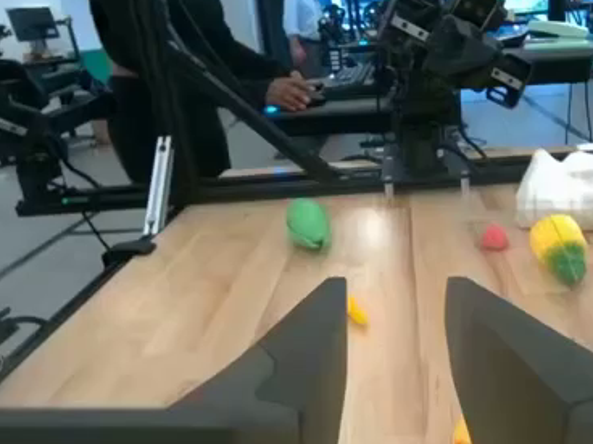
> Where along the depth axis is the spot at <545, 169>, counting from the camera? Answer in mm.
597 millimeters.
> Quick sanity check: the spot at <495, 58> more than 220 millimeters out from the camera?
Yes.
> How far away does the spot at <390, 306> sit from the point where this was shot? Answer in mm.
461 millimeters.
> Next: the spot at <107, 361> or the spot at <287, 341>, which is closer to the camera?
The spot at <287, 341>.
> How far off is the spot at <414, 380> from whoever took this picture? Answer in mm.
363 millimeters.
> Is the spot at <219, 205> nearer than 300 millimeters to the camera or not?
No.
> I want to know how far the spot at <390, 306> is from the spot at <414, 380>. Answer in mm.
104 millimeters.
